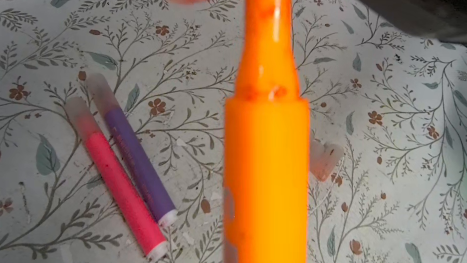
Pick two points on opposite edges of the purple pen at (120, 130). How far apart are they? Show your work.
Real size ≈ 13.9 cm
Endpoints: (90, 73), (170, 224)
Size in the image = sqrt((170 - 90)^2 + (224 - 73)^2) = 171 px
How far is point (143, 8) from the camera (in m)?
0.360
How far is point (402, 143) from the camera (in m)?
0.372
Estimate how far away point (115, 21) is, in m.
0.338
